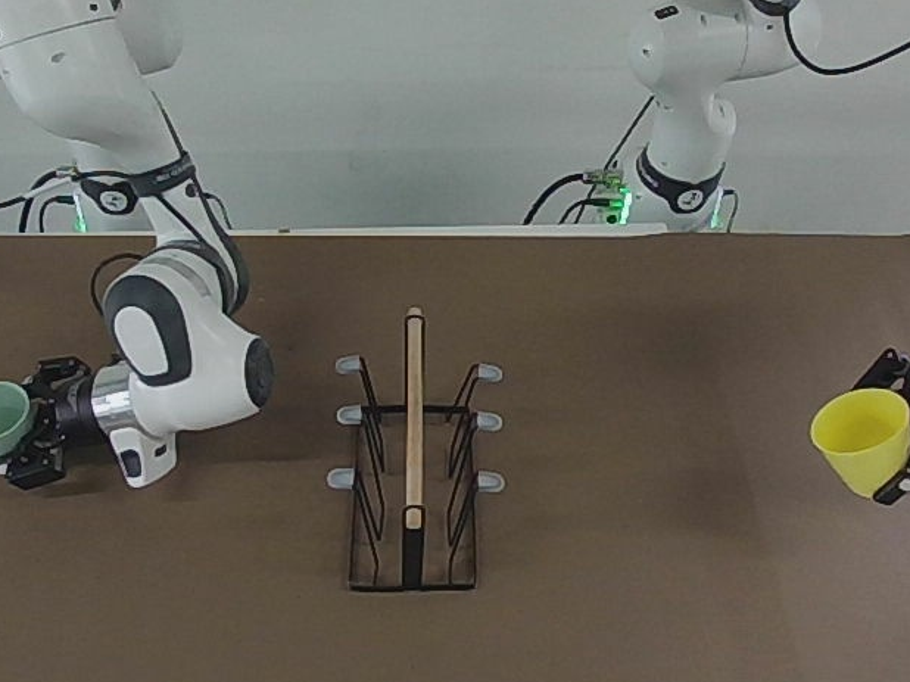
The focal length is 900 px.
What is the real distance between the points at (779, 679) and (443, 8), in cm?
128.8
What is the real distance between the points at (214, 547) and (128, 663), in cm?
14.5
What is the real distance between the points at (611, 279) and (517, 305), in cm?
14.0
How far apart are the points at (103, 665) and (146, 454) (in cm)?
21.2
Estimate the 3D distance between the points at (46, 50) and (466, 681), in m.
0.678
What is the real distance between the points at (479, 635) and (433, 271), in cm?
50.8
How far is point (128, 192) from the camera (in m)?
1.275
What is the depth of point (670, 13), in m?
1.104
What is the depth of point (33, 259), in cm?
120.7
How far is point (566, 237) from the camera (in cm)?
124.8
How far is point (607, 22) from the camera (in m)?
1.680
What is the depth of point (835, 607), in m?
0.934
